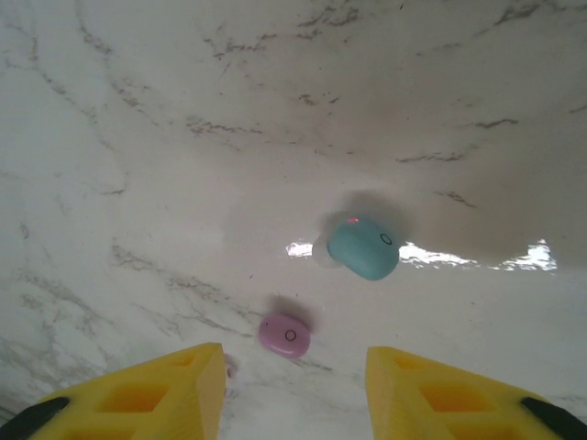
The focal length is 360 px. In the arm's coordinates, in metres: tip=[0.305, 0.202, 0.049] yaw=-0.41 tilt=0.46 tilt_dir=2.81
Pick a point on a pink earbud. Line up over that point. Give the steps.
Pink earbud: at (284, 334)
Spot straight below the gripper: (348, 273)
Error right in the image ~ -0.020 m
Error up in the image ~ -0.028 m
Image right, in the arm's axes = (cos(yaw), sin(yaw)) = (cos(-0.41), sin(-0.41)) = (0.917, -0.399)
Image up, in the arm's axes = (-sin(yaw), cos(yaw)) = (0.399, 0.917)
Move = error right * image right + error up * image up = -0.020 * (0.917, -0.399) + (-0.028) * (0.399, 0.917) = (-0.030, -0.018) m
Target = tip + move = (0.305, 0.202) + (-0.030, -0.018) = (0.275, 0.184) m
Distance to move = sqrt((-0.030)**2 + (-0.018)**2) = 0.035 m
Lined up to begin with (within 0.02 m)? 0.035 >= 0.02, so no
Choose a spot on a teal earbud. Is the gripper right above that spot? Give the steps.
Teal earbud: at (364, 247)
Spot straight below the gripper: (348, 273)
Error right in the image ~ 0.008 m
Error up in the image ~ 0.020 m
Image right, in the arm's axes = (cos(yaw), sin(yaw)) = (cos(-0.41), sin(-0.41)) = (0.917, -0.399)
Image up, in the arm's axes = (-sin(yaw), cos(yaw)) = (0.399, 0.917)
Move = error right * image right + error up * image up = 0.008 * (0.917, -0.399) + 0.020 * (0.399, 0.917) = (0.015, 0.015) m
Target = tip + move = (0.305, 0.202) + (0.015, 0.015) = (0.320, 0.217) m
Distance to move = sqrt(0.015**2 + 0.015**2) = 0.021 m
Lined up (within 0.02 m)? 0.021 >= 0.02, so no
